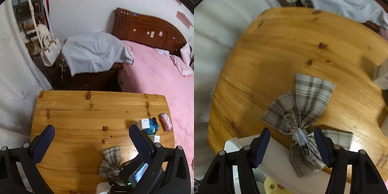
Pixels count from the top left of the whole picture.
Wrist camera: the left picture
Question: From where this photo was taken, how far away is the pink packet near 166,121 (mm)? Roughly is fine. Digits only.
Answer: 317

Question: how far away is the pink packet near 166,121 from point 84,58
(in mm) Roughly is fine. Digits only.
Answer: 622

Question: Need depth of point 62,47 from the camera. (in mm) Roughly is fine. Digits only.
Answer: 595

Question: For the log: distance between point 160,63 and point 109,87 (mm)? Roughly is fine. Digits only.
Answer: 632

Question: Distance from point 78,102 to point 14,113 (mm)? Roughly is fine. Digits only.
Answer: 318

